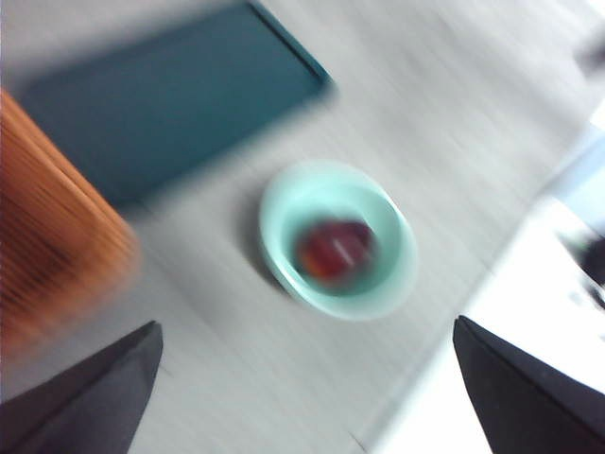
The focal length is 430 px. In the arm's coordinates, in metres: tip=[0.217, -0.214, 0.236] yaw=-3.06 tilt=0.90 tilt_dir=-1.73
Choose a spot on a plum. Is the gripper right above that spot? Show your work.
Plum: pixel (333, 252)
Going straight down, the gripper lands at: (224, 411)
Gap right in the picture ≈ 0.067 m
Gap up in the picture ≈ 0.109 m
Picture right, in the arm's axes = (cos(yaw), sin(yaw)) = (cos(-3.06), sin(-3.06)) = (-0.997, -0.082)
Picture up, in the arm's axes = (-sin(yaw), cos(yaw)) = (0.082, -0.997)
Move = gap right * picture right + gap up * picture up = 0.067 * (-0.997, -0.082) + 0.109 * (0.082, -0.997) = (-0.058, -0.114) m
Target = tip + move = (0.217, -0.214) + (-0.058, -0.114) = (0.159, -0.328) m
Length of the move = sqrt((-0.058)^2 + (-0.114)^2) = 0.128 m
Lined up (within 0.02 m)? 0.128 >= 0.02, so no
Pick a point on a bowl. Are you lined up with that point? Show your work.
Bowl: pixel (387, 283)
Going straight down, the gripper lands at: (224, 411)
Gap right in the picture ≈ 0.117 m
Gap up in the picture ≈ 0.094 m
Picture right, in the arm's axes = (cos(yaw), sin(yaw)) = (cos(-3.06), sin(-3.06)) = (-0.997, -0.082)
Picture up, in the arm's axes = (-sin(yaw), cos(yaw)) = (0.082, -0.997)
Move = gap right * picture right + gap up * picture up = 0.117 * (-0.997, -0.082) + 0.094 * (0.082, -0.997) = (-0.109, -0.103) m
Target = tip + move = (0.217, -0.214) + (-0.109, -0.103) = (0.108, -0.317) m
Length of the move = sqrt((-0.109)^2 + (-0.103)^2) = 0.150 m
Lined up (within 0.02 m)? 0.150 >= 0.02, so no
